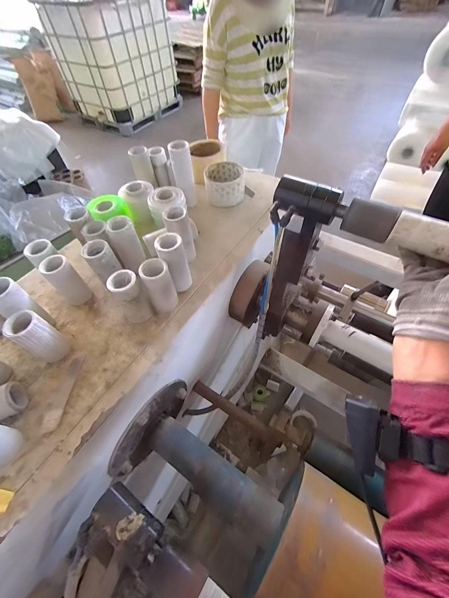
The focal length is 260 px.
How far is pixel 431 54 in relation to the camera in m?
1.841

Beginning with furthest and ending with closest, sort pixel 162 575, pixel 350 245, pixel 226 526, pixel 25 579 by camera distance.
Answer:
pixel 350 245 > pixel 226 526 > pixel 25 579 > pixel 162 575

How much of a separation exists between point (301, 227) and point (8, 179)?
2.660 metres

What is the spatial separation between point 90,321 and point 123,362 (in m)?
0.103

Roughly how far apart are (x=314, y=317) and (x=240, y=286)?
0.515ft

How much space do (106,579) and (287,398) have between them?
1.145m

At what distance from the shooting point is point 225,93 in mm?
1249

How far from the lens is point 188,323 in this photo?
416 millimetres

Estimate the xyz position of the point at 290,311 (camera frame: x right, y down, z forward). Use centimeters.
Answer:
(13.4, 2.5, 52.2)

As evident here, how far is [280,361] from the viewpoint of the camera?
1.334 meters

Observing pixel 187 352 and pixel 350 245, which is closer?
pixel 187 352

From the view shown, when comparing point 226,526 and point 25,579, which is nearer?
point 25,579

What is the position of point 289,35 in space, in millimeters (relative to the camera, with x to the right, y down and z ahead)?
(281, -1144, 1117)

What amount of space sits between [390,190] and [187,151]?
2.148 meters

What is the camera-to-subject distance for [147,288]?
377mm

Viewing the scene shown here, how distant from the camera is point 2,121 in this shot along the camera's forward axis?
180.8 centimetres

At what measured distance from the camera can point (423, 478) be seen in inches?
8.75

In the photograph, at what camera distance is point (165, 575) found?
28.3 centimetres

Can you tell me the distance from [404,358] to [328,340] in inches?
9.43

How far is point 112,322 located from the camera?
16.60 inches

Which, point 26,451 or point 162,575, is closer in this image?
point 162,575

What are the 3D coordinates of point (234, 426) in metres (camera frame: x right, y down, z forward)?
(0.050, 0.632, 1.278)

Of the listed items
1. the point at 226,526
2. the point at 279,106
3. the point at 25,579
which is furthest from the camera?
the point at 279,106
